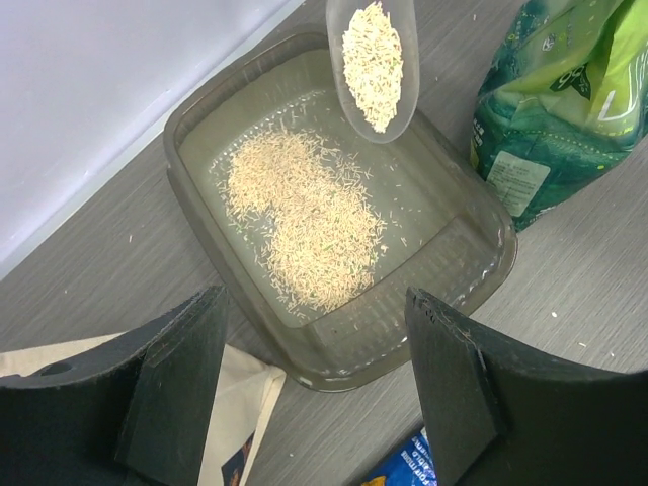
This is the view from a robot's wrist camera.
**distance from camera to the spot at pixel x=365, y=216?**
46 centimetres

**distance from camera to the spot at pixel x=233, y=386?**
32 centimetres

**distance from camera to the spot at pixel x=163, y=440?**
9 centimetres

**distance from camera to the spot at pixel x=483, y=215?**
36 centimetres

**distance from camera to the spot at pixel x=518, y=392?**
6 centimetres

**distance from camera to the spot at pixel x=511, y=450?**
7 centimetres

